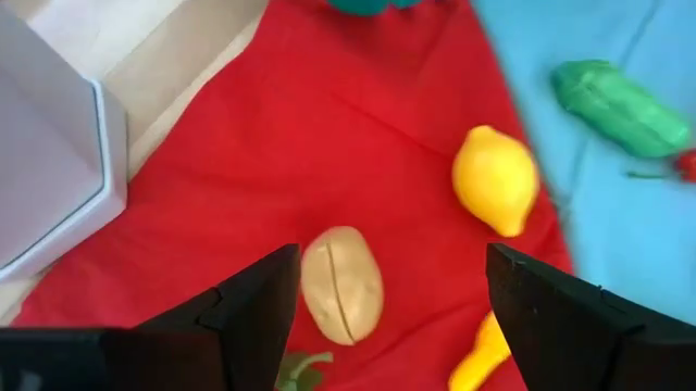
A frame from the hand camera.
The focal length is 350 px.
If this picture were rotated 180 degrees, would the yellow fruit at <494, 168> end up to the left or right of the tan egg-shaped potato?
[1] left
[2] right
1

Is the yellow fruit at <494, 168> less or more of a hazard to an arm working on the right side of the view than to one on the left?
[1] more
[2] less
1

Which side of the photo, top or bottom, should a crop start from so that the yellow fruit at <494, 168> disappears before the tan egg-shaped potato?
[1] bottom
[2] top
2

Suppose you tipped the photo onto its side so its top edge faced right. Which of the tan egg-shaped potato or the yellow fruit at <494, 168> would sit nearer the right edge?
[1] the tan egg-shaped potato
[2] the yellow fruit
2

